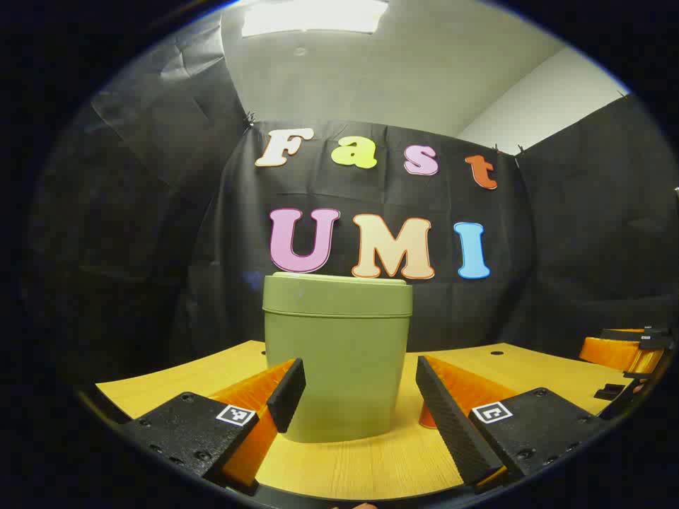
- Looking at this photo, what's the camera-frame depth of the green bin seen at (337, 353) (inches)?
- Approximately 8.9in
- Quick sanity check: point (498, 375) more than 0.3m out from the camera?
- Yep
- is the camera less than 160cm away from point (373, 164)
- Yep
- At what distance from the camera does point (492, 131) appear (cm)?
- Approximately 127.6cm
